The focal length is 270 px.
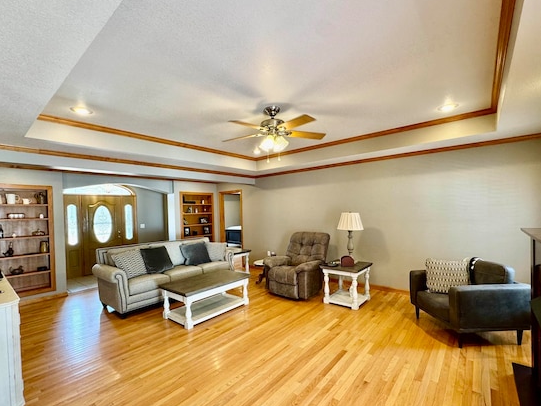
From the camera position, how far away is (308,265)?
169 inches

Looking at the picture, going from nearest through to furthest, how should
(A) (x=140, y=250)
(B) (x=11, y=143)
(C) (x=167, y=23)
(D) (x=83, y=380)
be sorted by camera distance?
(C) (x=167, y=23) < (D) (x=83, y=380) < (B) (x=11, y=143) < (A) (x=140, y=250)

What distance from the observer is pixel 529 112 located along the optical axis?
2604 mm

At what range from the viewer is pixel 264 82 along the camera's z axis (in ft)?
7.80

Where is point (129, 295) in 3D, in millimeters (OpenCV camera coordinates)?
(-1946, 1286, 3632)

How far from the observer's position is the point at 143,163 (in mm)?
4593

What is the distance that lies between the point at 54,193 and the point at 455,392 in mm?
6150

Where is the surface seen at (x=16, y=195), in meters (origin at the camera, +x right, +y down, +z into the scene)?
(-4.38, -0.11, 4.62)

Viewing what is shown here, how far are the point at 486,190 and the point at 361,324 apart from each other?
8.32 feet

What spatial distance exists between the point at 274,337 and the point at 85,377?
1843 mm

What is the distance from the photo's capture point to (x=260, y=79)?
2.32 meters

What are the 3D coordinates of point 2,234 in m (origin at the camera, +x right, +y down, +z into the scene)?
(-4.48, 0.54, 4.43)

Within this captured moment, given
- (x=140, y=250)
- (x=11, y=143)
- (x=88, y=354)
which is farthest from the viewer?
(x=140, y=250)

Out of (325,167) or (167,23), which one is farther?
(325,167)

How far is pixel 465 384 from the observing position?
84.2 inches

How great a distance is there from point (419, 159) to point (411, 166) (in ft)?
0.49

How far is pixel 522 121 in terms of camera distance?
2.87 metres

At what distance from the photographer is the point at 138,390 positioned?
7.00 feet

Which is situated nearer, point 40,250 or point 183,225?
point 40,250

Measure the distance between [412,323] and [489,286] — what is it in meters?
0.99

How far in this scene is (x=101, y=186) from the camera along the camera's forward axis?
6.57 m

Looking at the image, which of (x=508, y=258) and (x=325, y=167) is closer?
(x=508, y=258)

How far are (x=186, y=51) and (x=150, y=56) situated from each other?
0.88ft
